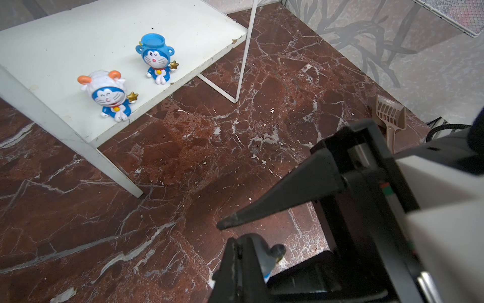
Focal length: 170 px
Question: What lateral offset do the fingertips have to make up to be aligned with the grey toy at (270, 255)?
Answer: right: 0.7in

